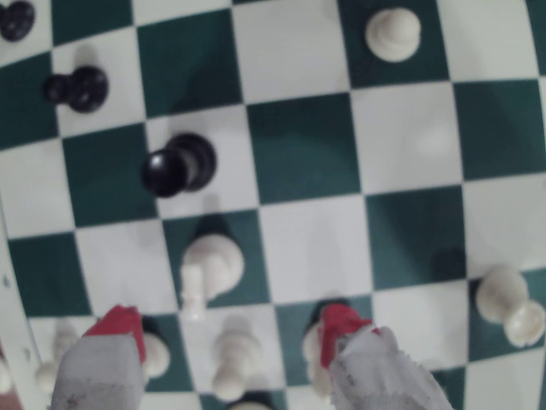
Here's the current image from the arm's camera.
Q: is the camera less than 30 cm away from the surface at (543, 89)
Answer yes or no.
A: Yes
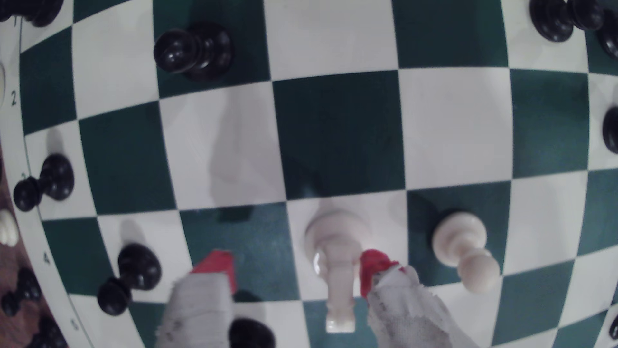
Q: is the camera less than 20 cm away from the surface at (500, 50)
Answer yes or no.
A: Yes
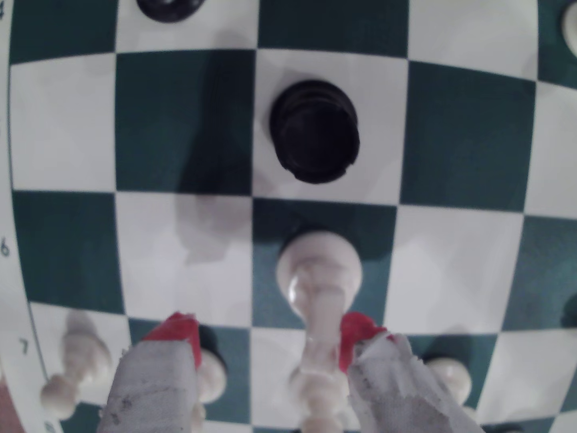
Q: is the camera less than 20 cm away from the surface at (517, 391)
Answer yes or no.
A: Yes
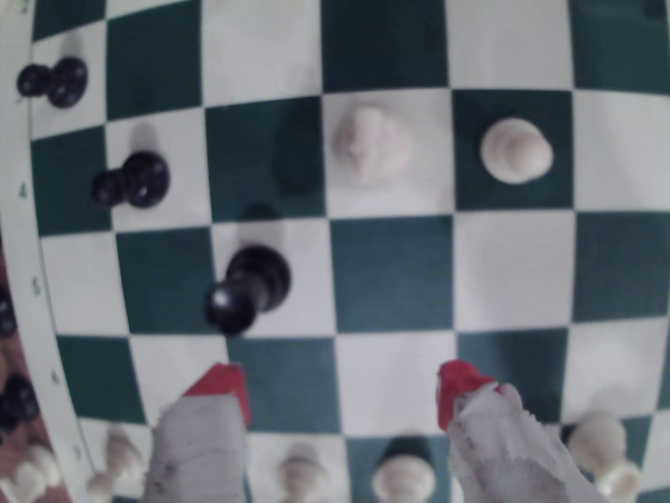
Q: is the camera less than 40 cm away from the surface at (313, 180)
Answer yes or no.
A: Yes
